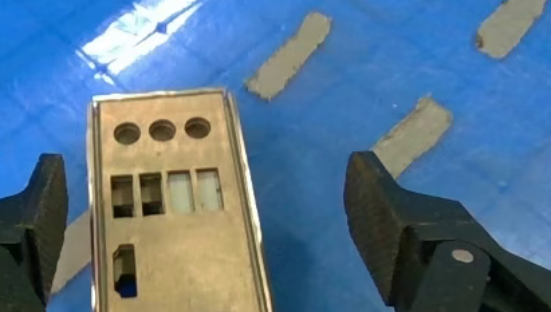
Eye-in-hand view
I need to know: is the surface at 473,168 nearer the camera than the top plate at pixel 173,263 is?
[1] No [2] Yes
1
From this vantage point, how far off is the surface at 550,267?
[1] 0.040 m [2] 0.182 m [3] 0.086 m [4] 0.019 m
2
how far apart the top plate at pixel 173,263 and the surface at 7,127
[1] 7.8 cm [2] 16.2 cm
1
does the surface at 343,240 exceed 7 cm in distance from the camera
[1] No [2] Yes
2
